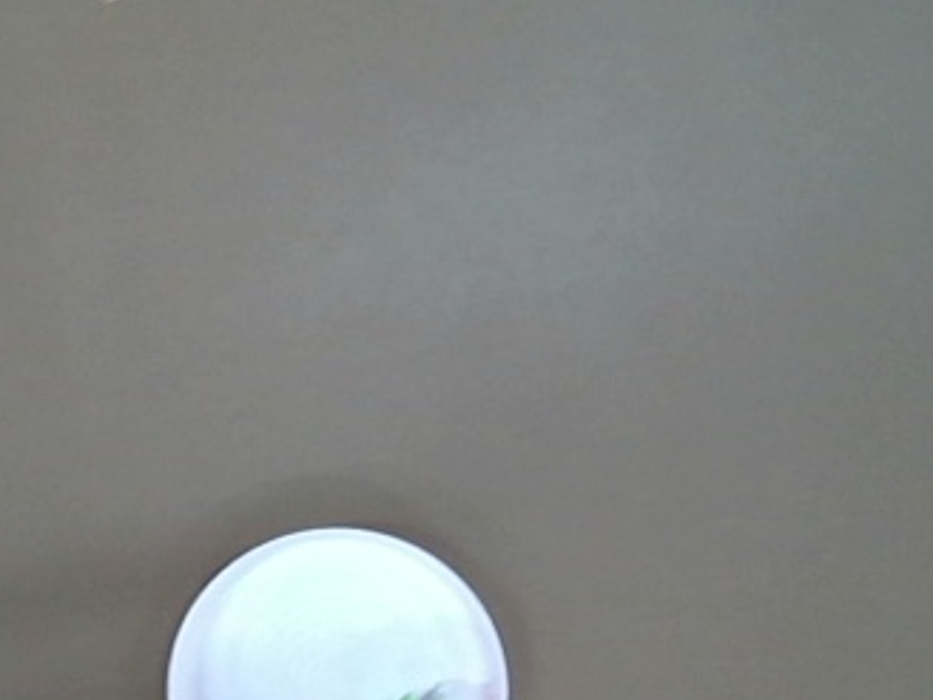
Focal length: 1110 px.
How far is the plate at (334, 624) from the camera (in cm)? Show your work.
True span ≈ 18.5 cm
Edge pixels: (169, 692), (507, 692)
Span in the image = 507 - 169 = 338 px
Distance = focal length · true span / span in the image = 1110 · 18.5 / 338 = 60.8 cm
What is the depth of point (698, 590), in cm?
60.2
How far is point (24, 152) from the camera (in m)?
0.581
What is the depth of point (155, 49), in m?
0.571
